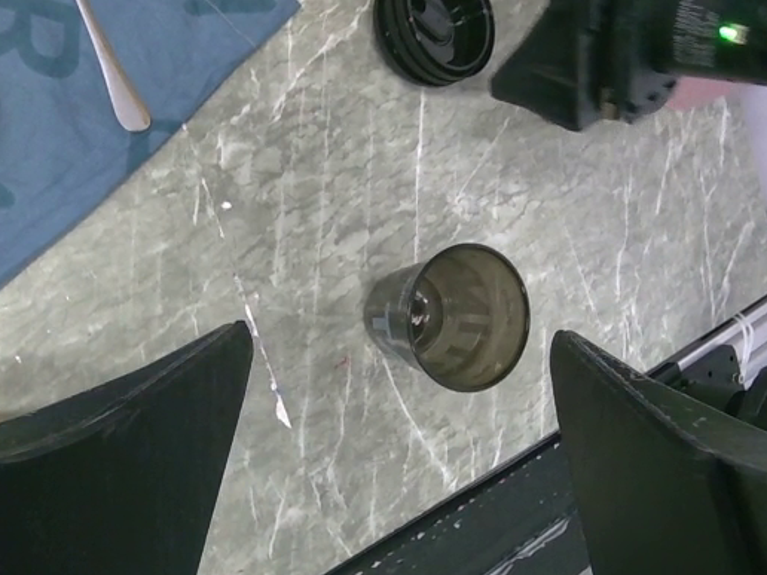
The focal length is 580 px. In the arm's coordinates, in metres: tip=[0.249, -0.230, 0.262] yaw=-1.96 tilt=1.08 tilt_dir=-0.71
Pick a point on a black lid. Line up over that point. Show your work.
Black lid: at (434, 28)
Going straight down, the gripper lands at: (207, 335)
Offset right in the image ≈ 0.139 m
Offset up in the image ≈ 0.225 m
Image right, in the arm's axes = (cos(yaw), sin(yaw)) = (cos(-1.96), sin(-1.96)) = (-0.379, -0.925)
Image up, in the arm's axes = (-sin(yaw), cos(yaw)) = (0.925, -0.379)
Move = offset right × image right + offset up × image up = 0.139 × (-0.379, -0.925) + 0.225 × (0.925, -0.379) = (0.155, -0.214) m
Target = tip + move = (0.249, -0.230) + (0.155, -0.214) = (0.404, -0.444) m
Length of the move = √(0.155² + (-0.214)²) = 0.264 m
Already lined up (within 0.02 m)? 0.264 ≥ 0.02, so no
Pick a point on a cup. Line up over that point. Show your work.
Cup: at (451, 312)
Going straight down, the gripper lands at: (207, 335)
Offset right in the image ≈ 0.164 m
Offset up in the image ≈ 0.019 m
Image right, in the arm's axes = (cos(yaw), sin(yaw)) = (cos(-1.96), sin(-1.96)) = (-0.379, -0.925)
Image up, in the arm's axes = (-sin(yaw), cos(yaw)) = (0.925, -0.379)
Move = offset right × image right + offset up × image up = 0.164 × (-0.379, -0.925) + 0.019 × (0.925, -0.379) = (-0.045, -0.159) m
Target = tip + move = (0.249, -0.230) + (-0.045, -0.159) = (0.204, -0.389) m
Length of the move = √((-0.045)² + (-0.159)²) = 0.165 m
Already lined up (within 0.02 m)? 0.165 ≥ 0.02, so no
